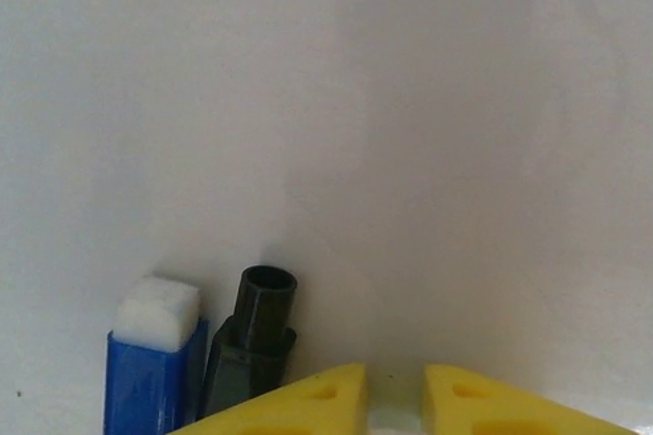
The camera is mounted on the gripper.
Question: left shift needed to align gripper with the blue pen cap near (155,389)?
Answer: Yes

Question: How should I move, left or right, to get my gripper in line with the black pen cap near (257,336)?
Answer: My answer: left.

